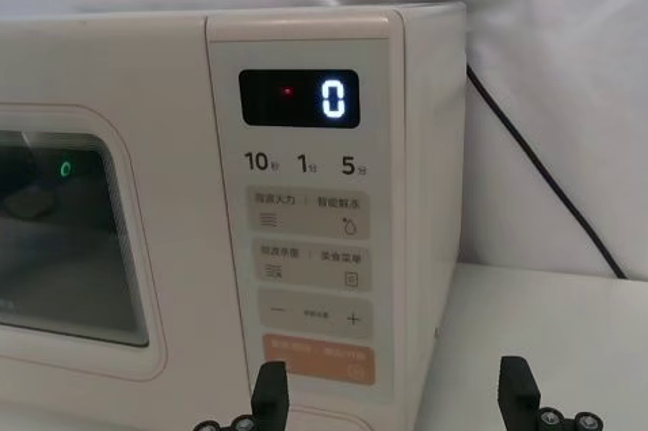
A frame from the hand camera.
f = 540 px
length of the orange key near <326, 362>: 2.3 in
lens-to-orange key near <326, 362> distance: 10.5 in
